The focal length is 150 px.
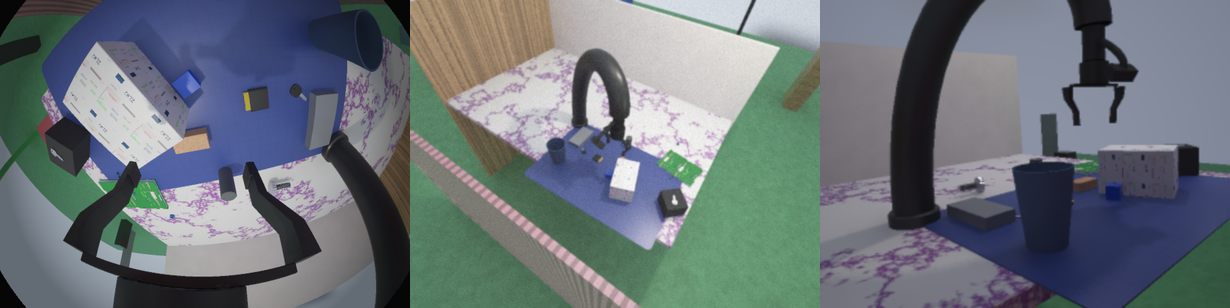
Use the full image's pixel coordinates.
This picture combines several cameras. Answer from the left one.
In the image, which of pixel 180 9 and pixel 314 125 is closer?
pixel 180 9

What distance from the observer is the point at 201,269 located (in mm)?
575

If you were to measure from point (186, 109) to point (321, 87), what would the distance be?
0.253 metres

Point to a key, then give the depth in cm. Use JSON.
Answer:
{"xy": [296, 91], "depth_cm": 20.2}

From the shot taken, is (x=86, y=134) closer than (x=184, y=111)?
No

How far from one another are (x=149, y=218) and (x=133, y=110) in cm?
46.5

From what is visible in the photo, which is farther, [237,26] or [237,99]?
[237,99]

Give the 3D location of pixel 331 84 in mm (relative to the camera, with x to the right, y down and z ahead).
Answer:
(246, -134, 187)

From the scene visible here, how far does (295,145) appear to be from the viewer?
28.0 centimetres

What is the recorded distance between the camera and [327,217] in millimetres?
575

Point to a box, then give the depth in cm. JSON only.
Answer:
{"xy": [193, 141], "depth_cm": 24.4}

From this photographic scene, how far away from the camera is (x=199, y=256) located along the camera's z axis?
0.635 metres

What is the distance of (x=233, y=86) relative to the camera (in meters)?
0.207

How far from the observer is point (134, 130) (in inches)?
5.82

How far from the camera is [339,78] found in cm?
17.5

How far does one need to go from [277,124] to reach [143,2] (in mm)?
306

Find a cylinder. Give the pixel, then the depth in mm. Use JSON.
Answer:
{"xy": [226, 184], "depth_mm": 273}

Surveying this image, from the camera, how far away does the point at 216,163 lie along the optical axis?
0.306 m

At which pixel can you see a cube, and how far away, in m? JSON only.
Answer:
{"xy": [186, 83], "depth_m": 0.178}

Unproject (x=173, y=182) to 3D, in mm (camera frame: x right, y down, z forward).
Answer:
(-76, 67, 341)

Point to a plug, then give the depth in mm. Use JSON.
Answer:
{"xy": [256, 99], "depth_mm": 209}

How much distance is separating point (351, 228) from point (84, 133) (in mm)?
1199
